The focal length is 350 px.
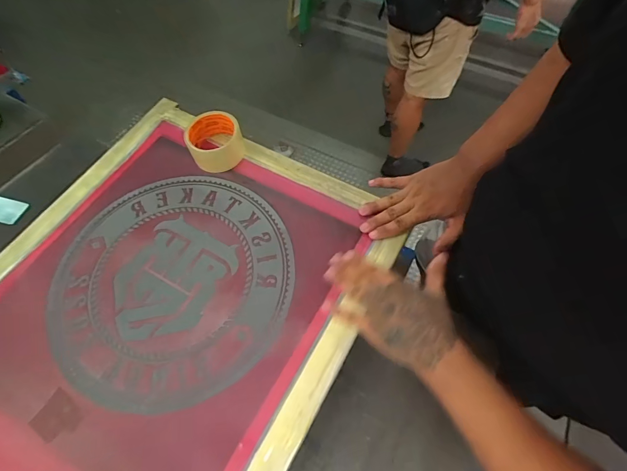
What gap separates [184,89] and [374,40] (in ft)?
4.069

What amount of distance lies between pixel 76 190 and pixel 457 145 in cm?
179.0

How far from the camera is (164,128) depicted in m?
0.626

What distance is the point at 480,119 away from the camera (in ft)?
6.193

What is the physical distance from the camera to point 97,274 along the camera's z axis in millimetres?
505

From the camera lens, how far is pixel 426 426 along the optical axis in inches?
17.53

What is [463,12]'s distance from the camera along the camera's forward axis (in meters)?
1.091

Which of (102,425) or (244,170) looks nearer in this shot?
(102,425)

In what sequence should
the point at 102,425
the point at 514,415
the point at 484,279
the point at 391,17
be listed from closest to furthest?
the point at 514,415
the point at 102,425
the point at 484,279
the point at 391,17

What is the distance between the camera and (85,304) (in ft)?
1.602

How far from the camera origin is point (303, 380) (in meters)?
0.426

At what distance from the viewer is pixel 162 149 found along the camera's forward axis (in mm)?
599

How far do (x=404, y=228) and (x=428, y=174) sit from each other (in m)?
0.093

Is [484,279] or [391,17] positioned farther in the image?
[391,17]

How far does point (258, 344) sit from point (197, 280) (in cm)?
12.8

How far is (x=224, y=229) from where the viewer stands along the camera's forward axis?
0.531 m

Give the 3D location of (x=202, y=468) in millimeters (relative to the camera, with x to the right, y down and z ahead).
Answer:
(-126, 265, 392)

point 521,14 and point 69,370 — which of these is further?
point 521,14

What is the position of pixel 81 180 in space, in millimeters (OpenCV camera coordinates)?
(-389, -93, 578)

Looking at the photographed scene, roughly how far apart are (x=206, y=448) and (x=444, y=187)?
452mm

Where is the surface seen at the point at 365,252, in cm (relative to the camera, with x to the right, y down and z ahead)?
(7.7, 2.4, 51.1)

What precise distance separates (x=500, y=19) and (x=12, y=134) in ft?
6.458

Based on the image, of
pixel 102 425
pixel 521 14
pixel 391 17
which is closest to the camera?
pixel 102 425
